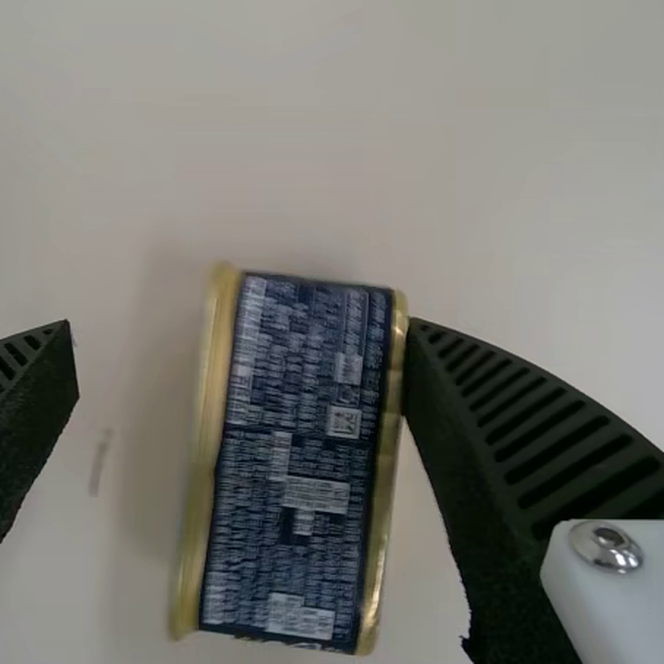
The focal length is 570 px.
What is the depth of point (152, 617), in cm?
21.5
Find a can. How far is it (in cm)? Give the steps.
Location: (300, 378)
Opposite edges: (271, 640), (312, 280)
Apparent span = √((312 - 271)² + (640 - 280)²) = 362 px
Actual span ≈ 8.3 cm
Depth = focal length × actual span / apparent span = 570 × 8.3 / 362 = 13.1 cm
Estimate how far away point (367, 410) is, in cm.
13.1
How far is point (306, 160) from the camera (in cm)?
22.3
